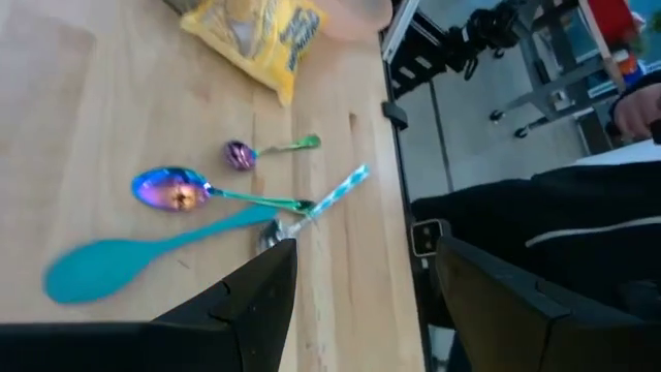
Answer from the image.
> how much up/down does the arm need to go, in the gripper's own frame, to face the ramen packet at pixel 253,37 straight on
Up: 8.4 centimeters.
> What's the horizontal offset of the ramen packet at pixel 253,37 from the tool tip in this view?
Left: 8.9 centimeters.
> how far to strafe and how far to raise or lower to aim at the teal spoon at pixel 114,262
Left: 15.3 centimeters, down: 6.3 centimeters.
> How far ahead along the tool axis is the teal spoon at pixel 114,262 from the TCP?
8.9 centimeters.
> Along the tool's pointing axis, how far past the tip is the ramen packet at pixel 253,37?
25.9 centimeters.
